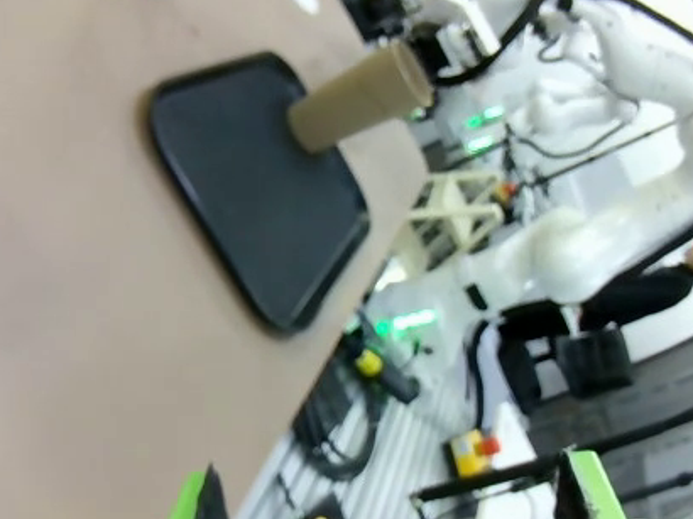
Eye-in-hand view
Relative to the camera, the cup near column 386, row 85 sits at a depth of 66.9 centimeters.
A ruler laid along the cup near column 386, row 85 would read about 17.3 centimeters.
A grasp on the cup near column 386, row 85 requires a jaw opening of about 6.7 centimeters.
